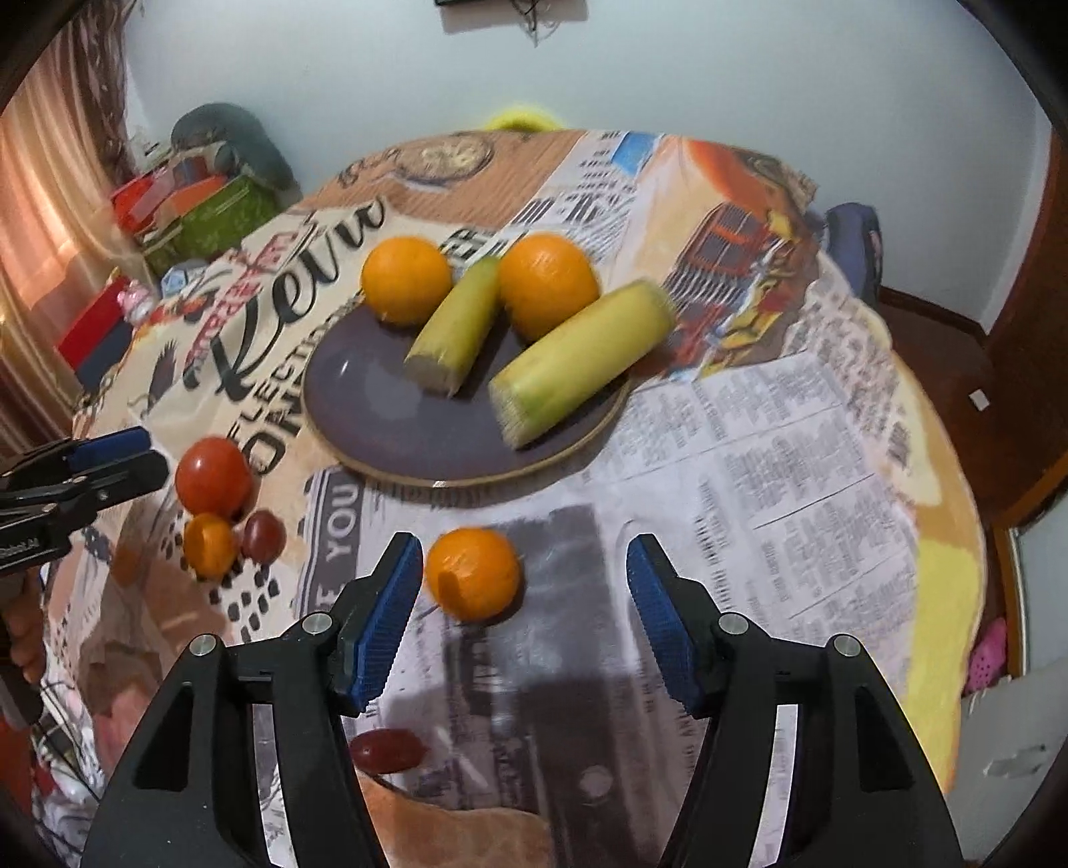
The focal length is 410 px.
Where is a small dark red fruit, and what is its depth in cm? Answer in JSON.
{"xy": [387, 749], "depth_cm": 11.5}
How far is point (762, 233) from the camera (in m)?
0.302
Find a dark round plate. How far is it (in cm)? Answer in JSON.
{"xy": [374, 407], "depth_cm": 22.4}
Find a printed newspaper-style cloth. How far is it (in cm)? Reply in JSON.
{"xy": [767, 467], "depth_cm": 18.1}
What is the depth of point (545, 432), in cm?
19.9
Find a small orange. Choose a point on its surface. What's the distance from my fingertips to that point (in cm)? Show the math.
Where the fingertips would meet: pixel (525, 555), depth ~ 12.9 cm
Small orange: pixel (472, 572), depth ~ 14.5 cm
Forward = object depth - fingertip depth = 14.5 - 12.9 = 1.6 cm
Right of the fingertips ~ -1.9 cm
Down from the fingertips ~ 1.1 cm
Total distance = sqrt(forward**2 + right**2 + down**2) = sqrt(1.6**2 + (-1.9)**2 + 1.1**2) = 2.7 cm
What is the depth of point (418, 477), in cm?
17.7
